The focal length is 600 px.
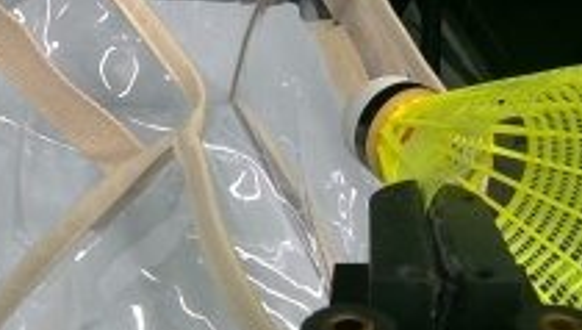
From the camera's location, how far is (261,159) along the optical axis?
449mm

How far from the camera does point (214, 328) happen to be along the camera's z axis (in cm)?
36.6

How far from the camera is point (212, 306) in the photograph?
37.3 cm

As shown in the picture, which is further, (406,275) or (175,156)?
(175,156)

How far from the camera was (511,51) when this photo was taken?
161.4 centimetres

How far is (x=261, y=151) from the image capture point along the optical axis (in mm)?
453

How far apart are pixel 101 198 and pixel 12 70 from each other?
0.075 m

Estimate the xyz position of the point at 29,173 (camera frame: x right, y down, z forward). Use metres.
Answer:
(-0.157, 0.006, 0.389)

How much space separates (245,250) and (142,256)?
0.210 ft

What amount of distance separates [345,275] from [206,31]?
440 millimetres

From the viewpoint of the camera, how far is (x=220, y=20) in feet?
1.707

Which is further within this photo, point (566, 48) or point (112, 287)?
point (566, 48)

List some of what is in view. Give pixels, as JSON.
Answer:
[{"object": "yellow shuttlecock", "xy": [541, 178]}]

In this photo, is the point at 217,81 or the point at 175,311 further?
the point at 217,81

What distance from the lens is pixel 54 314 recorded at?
34.5 cm

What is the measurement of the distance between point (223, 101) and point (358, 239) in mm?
147

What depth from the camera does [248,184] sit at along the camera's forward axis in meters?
0.433

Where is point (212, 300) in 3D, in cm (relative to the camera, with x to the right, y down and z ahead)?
(-4.7, 8.4, 37.5)
